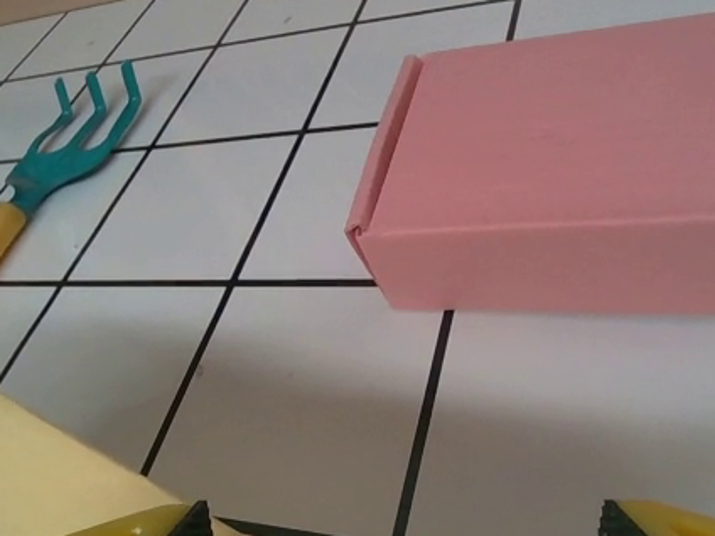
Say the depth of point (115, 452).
250 millimeters.
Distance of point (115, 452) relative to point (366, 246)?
123 millimeters.
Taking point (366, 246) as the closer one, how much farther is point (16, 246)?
142 millimeters.
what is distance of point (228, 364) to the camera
260 millimeters.
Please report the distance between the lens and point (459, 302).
234 millimeters.
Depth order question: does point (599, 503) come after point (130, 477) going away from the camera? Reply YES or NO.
YES.
